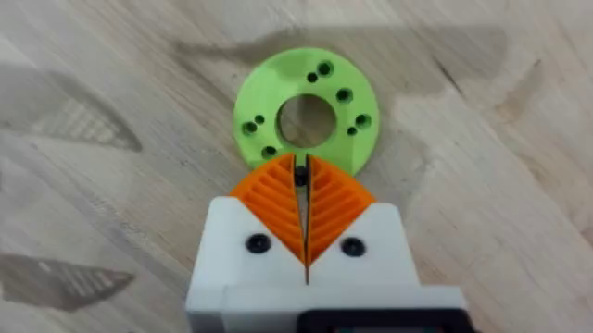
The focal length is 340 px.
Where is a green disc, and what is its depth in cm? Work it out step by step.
Pixel: (301, 70)
Opposite edges: (235, 104), (378, 114)
Size in the image = sqrt((378 - 235)**2 + (114 - 104)**2) = 143 px
True size ~ 8.7 cm
Depth = focal length * true size / size in the image = 340 * 8.7 / 143 = 20.7 cm
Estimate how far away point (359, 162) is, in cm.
21.3
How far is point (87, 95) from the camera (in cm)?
22.4
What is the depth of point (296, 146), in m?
0.221
